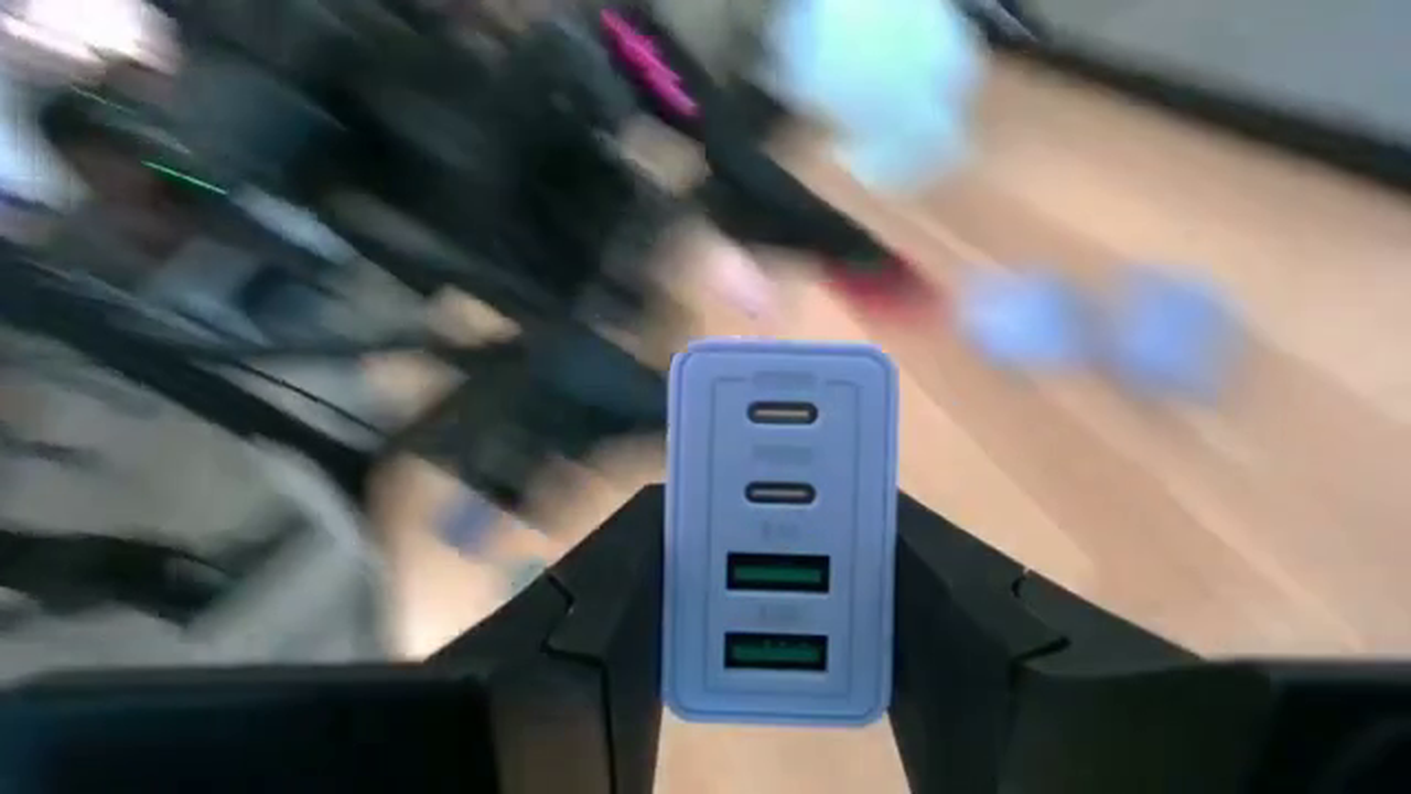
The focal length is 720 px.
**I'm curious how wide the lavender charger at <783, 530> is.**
I'd estimate 2.8 cm.

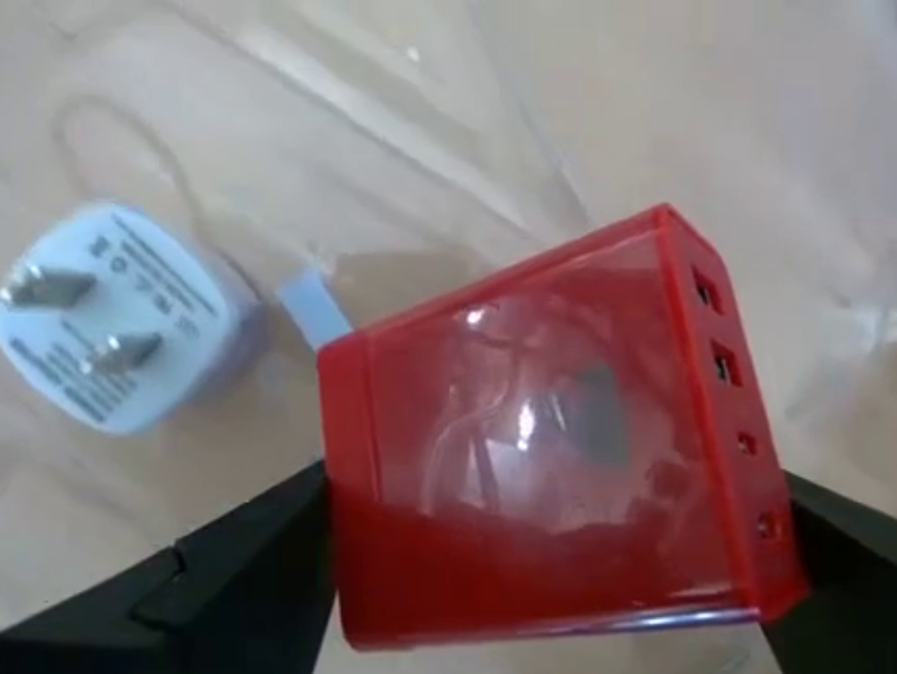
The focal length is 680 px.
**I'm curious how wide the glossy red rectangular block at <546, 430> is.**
I'd estimate 5.7 cm.

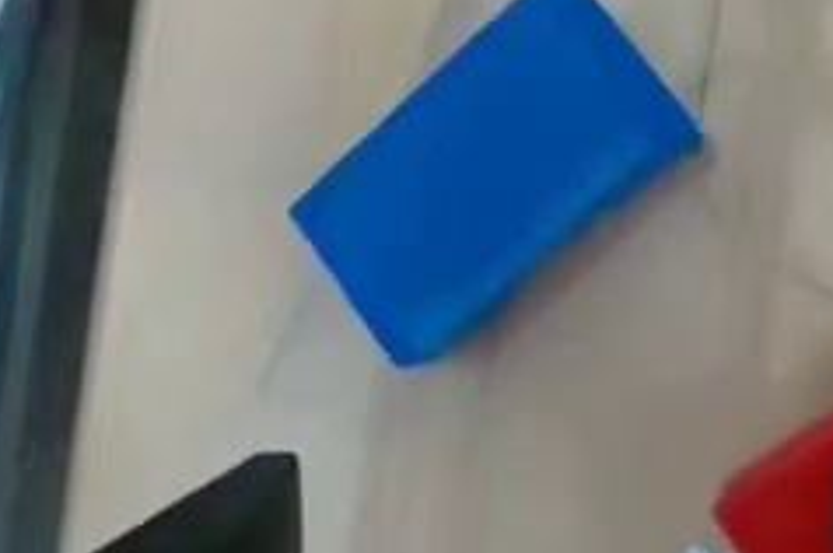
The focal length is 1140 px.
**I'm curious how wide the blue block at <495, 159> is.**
I'd estimate 3.6 cm.

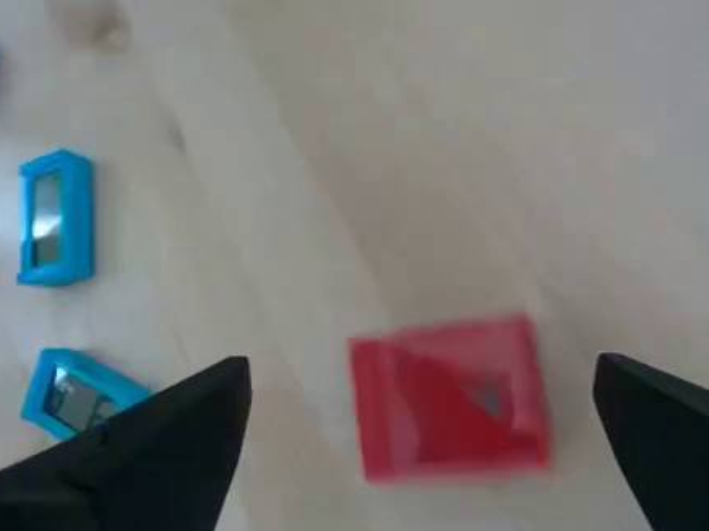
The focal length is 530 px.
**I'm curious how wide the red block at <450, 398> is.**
I'd estimate 5.6 cm.

